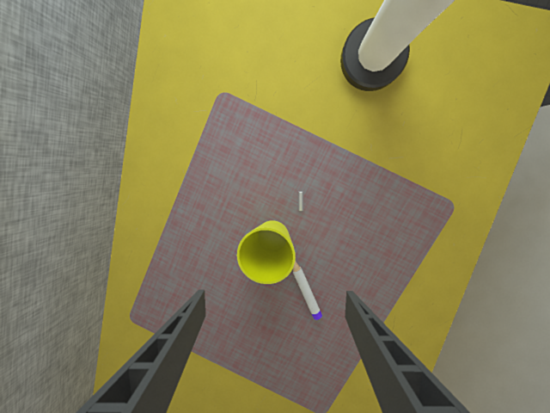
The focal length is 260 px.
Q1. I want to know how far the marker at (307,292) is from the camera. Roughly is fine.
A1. It's roughly 422 mm from the lens.

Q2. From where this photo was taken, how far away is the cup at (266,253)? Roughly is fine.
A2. That's 417 mm.

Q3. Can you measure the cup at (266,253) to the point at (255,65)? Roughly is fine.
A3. It comes to 290 mm.

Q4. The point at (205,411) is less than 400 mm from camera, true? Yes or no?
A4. no

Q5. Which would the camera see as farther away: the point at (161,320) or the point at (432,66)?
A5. The point at (161,320) lies farther out.

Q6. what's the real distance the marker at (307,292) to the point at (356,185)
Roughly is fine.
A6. approx 190 mm

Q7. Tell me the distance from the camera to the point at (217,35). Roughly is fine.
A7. It's about 386 mm away.

